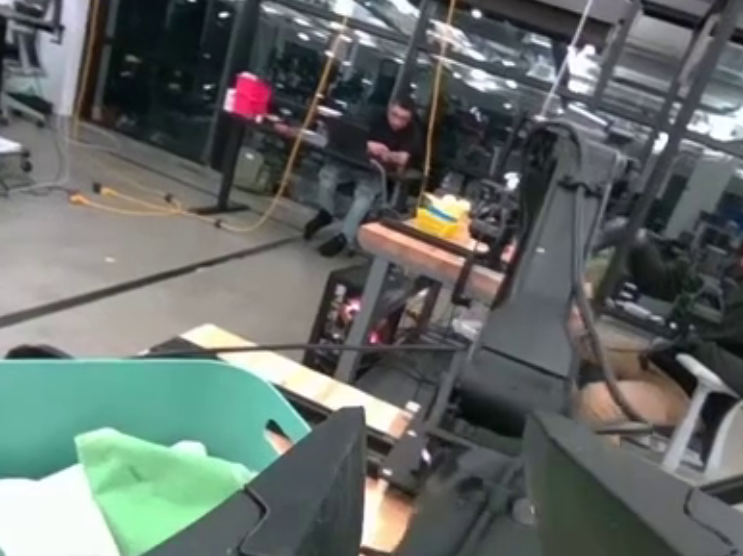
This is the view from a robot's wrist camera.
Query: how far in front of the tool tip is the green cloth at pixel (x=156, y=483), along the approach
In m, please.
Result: 0.293 m
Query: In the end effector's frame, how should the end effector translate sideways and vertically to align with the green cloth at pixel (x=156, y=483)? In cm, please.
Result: left: 18.6 cm and down: 20.9 cm
